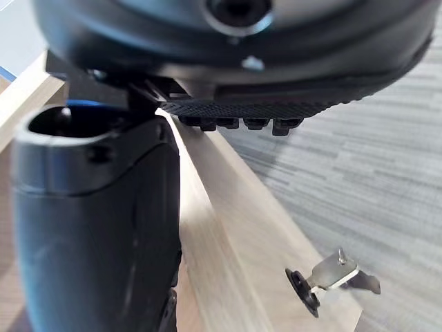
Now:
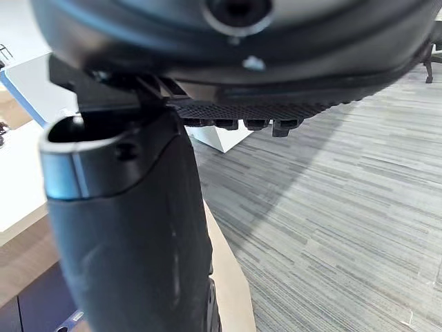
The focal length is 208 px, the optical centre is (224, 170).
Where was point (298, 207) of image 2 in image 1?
[323, 120]
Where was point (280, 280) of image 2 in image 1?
[313, 198]
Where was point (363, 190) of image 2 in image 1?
[402, 82]
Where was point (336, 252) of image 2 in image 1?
[375, 157]
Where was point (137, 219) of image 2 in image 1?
on the gripper
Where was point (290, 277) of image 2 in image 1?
[324, 193]
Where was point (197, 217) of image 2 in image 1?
on the gripper
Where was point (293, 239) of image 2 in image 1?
[322, 155]
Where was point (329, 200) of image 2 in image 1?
[360, 104]
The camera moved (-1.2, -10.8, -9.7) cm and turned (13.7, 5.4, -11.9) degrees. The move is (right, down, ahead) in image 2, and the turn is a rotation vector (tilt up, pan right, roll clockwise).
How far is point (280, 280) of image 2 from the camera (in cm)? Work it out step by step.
Same point in image 1: (313, 198)
Lens distortion: small
Without the rotation = (313, 198) rotated by (-13.7, -5.4, 11.9) degrees = (283, 266)
Parallax in y = 266 - 280 = -14 px
Pixels from centre = 266 - 170 = 96 px
Depth = (focal length × move down - pixels from centre × move ahead) / parallax = (208 × (-10.8) - 96 × (-9.7)) / (-14) = (-2246.4 - (-931.2)) / (-14) = -1315.2 / (-14) = 93.9 cm
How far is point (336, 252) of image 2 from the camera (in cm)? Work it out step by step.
Same point in image 1: (375, 157)
Lens distortion: small
Without the rotation = (375, 157) rotated by (-13.7, -5.4, 11.9) degrees = (345, 235)
Parallax in y = 235 - 252 = -17 px
Pixels from centre = 235 - 170 = 65 px
Depth = (focal length × move down - pixels from centre × move ahead) / parallax = (208 × (-10.8) - 65 × (-9.7)) / (-17) = (-2246.4 - (-630.5)) / (-17) = -1615.9 / (-17) = 95.1 cm
